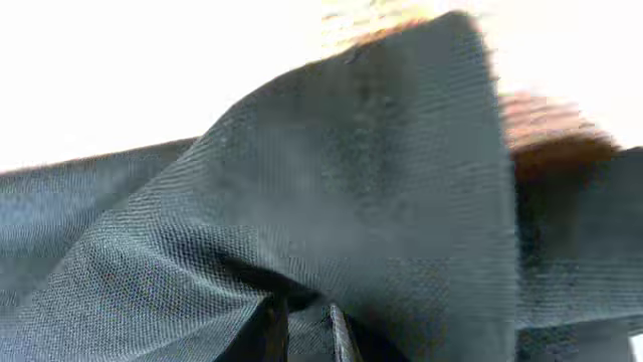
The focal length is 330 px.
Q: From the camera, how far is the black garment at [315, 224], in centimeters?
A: 9 cm
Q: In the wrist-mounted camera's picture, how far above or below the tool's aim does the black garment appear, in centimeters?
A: up 2 cm
